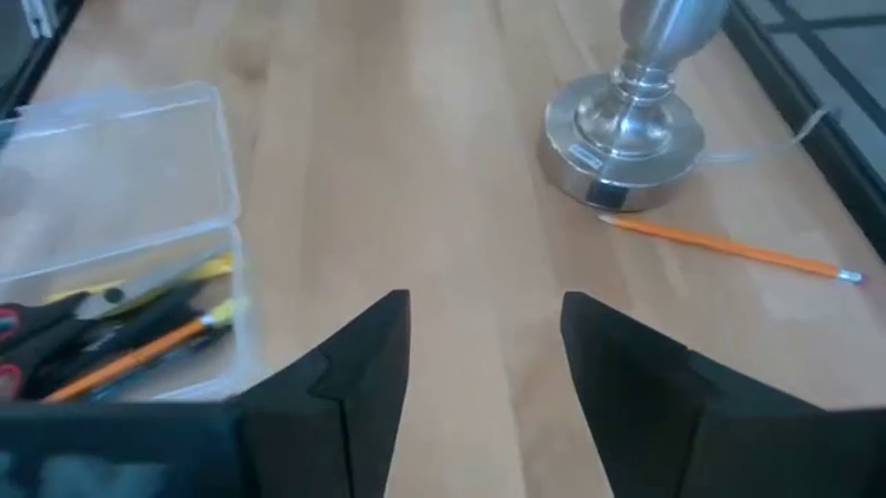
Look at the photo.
Q: How far past the fingertips, in the pointing direction, is the orange pencil located at (x=712, y=242)?
1) 22.1 cm
2) 45.3 cm
A: 1) 22.1 cm
Q: What's the sideways correction so the jaws line up with the scissors located at (x=42, y=329)?
1) 26.3 cm to the left
2) 26.3 cm to the right
A: 1) 26.3 cm to the left
Q: Q: lateral offset of the orange pencil located at (x=712, y=242) from the end effector's fingertips.
1) 19.3 cm to the left
2) 19.3 cm to the right
A: 2) 19.3 cm to the right
Q: How far does the TCP still need to travel forward to reach the level of the scissors located at (x=42, y=329)?
1) 14.6 cm
2) 27.2 cm
A: 1) 14.6 cm
